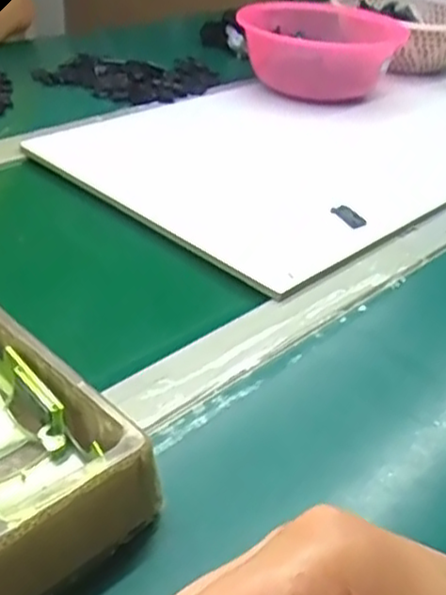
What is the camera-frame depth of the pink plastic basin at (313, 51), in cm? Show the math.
Opposite edges: (236, 21), (410, 32)
Physical span across the line of sight ≈ 20.8 cm
Span in the image = √((410 − 236)² + (32 − 21)²) = 174 px
Focal length ≈ 700 px
Distance from the camera = focal length × physical span ÷ span in the image = 700 × 20.8 ÷ 174 = 83.7 cm
